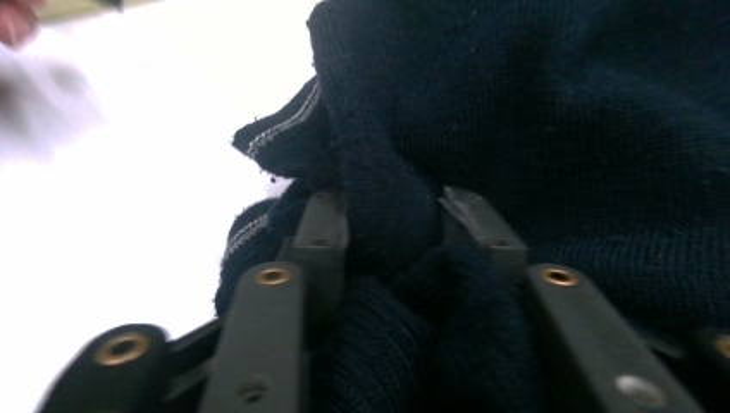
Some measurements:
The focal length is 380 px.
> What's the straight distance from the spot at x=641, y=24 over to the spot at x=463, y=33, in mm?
About 53 millimetres, straight-line.
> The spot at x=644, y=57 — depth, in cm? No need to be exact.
10 centimetres.
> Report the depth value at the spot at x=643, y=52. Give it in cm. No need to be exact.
It's 11 centimetres away.
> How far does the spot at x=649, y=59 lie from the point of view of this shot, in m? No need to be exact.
Its depth is about 0.10 metres.
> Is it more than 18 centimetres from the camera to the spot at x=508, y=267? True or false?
False
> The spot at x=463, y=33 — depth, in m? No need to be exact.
The depth is 0.10 metres.
